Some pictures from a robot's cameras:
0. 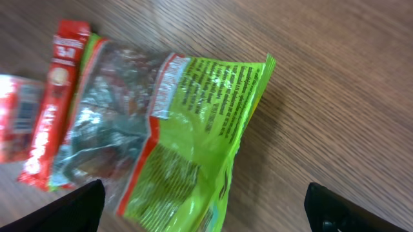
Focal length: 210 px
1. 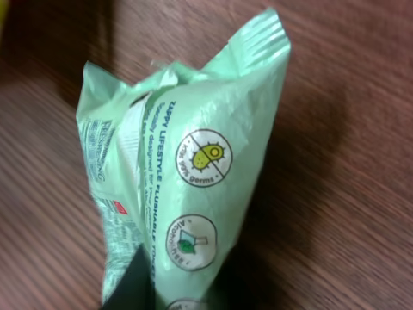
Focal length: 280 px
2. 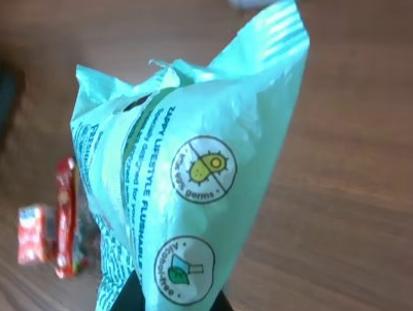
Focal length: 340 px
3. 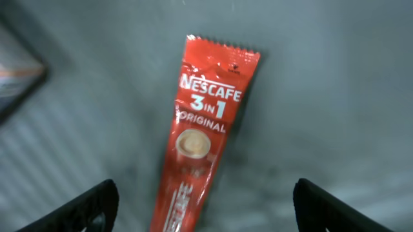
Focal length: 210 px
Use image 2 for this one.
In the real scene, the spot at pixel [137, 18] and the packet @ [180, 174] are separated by 46.4 centimetres, point to point.
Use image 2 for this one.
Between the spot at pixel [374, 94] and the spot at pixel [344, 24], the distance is 8.3 centimetres.
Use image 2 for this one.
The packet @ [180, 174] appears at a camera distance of 6.7 centimetres.
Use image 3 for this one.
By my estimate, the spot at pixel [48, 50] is 12.7 centimetres from the camera.
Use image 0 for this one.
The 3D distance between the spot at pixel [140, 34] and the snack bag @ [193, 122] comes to 11.0 centimetres.
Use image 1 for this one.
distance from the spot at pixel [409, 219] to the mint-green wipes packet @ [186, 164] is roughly 7.2 centimetres
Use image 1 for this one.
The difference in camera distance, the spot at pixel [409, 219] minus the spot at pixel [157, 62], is -2.3 centimetres.
